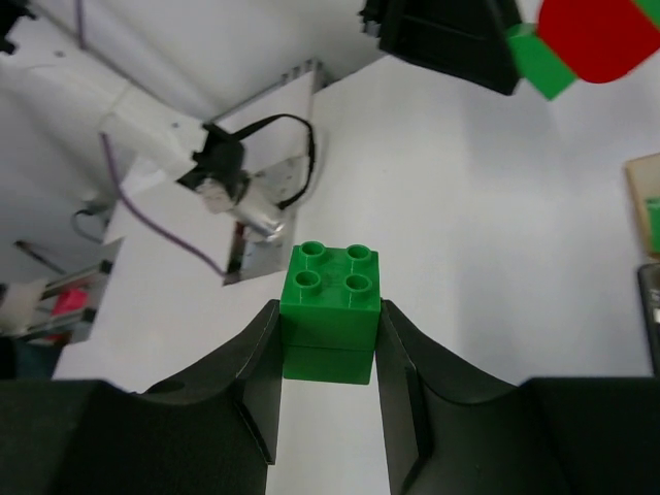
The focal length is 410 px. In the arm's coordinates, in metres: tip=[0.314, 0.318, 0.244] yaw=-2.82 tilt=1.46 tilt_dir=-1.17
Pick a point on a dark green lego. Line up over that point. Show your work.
Dark green lego: pixel (331, 294)
Spot straight below the gripper: (329, 311)
Error right in the image ≈ 0.012 m
Error up in the image ≈ -0.004 m
Image right, in the arm's axes = (cos(yaw), sin(yaw)) = (cos(-2.82), sin(-2.82)) = (-0.949, -0.316)
Image up, in the arm's axes = (-sin(yaw), cos(yaw)) = (0.316, -0.949)
Move = error right × image right + error up × image up = 0.012 × (-0.949, -0.316) + (-0.004) × (0.316, -0.949) = (-0.013, 0.000) m
Target = tip + move = (0.314, 0.318) + (-0.013, 0.000) = (0.301, 0.318) m
Distance to move = √((-0.013)² + 0.000²) = 0.013 m
Lined up before moving (within 0.02 m)? 0.013 < 0.02, so yes
